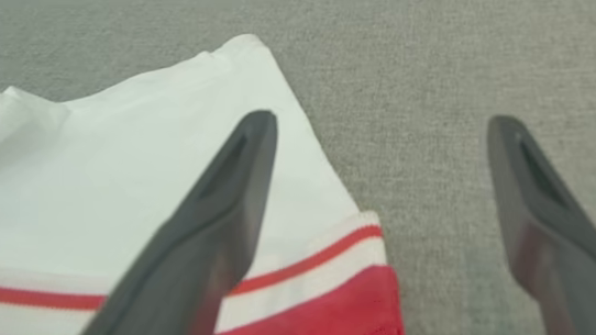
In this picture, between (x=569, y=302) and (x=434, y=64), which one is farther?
(x=434, y=64)

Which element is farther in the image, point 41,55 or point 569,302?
point 41,55

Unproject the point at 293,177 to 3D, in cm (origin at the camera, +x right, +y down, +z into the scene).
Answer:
(-0.1, 0.3, 16.8)

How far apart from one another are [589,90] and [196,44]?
165 millimetres

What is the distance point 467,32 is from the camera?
0.208 meters

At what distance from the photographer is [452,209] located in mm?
152

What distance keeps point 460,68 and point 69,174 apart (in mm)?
139

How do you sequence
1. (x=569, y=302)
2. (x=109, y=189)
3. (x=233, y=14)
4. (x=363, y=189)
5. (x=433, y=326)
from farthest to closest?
(x=233, y=14), (x=109, y=189), (x=363, y=189), (x=433, y=326), (x=569, y=302)

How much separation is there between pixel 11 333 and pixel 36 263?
2.1cm

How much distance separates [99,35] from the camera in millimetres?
271

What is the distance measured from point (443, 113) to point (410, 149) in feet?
0.064

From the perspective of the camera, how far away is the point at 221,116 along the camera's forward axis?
200 mm

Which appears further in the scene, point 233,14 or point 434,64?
point 233,14

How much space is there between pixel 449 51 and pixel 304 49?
0.196 ft

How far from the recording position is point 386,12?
230 mm

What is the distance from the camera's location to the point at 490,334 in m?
0.128

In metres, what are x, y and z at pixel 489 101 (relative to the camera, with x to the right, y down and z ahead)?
(0.065, -0.022, 0.176)

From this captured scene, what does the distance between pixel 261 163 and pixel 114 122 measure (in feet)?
0.423

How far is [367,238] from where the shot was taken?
0.143 metres

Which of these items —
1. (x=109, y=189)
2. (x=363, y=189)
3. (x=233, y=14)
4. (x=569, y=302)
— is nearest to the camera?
(x=569, y=302)

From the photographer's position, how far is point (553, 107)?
168 mm

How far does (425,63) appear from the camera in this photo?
0.198 meters

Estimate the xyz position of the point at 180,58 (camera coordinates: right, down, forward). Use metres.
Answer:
(-0.050, -0.047, 0.239)
